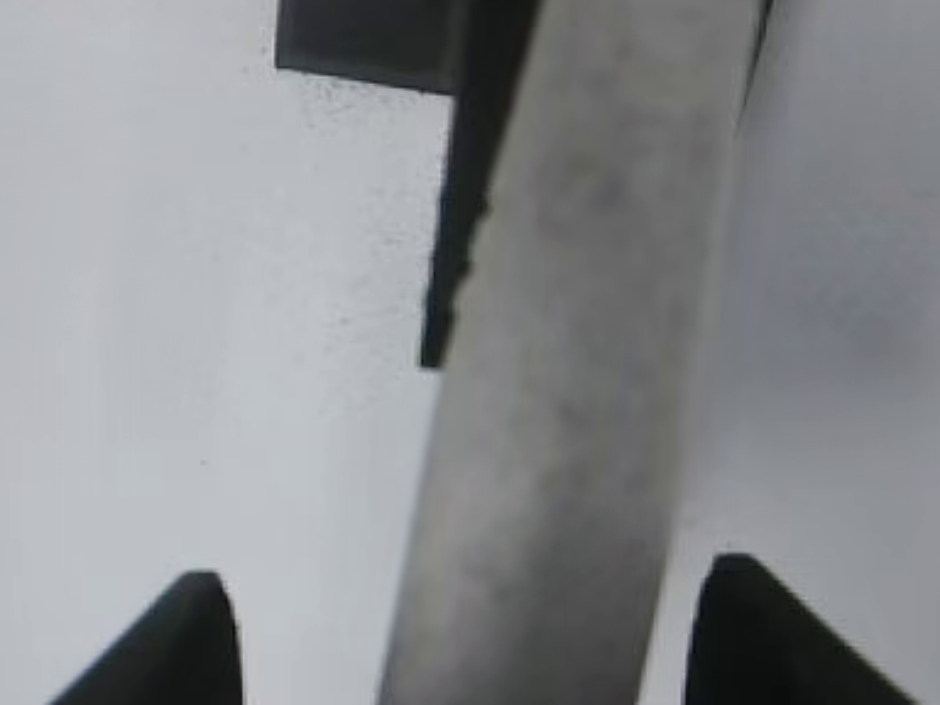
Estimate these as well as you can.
Estimate the straight-line distance from the gripper tips to the handle. Report lengths in centimeters.
=> 5.2cm
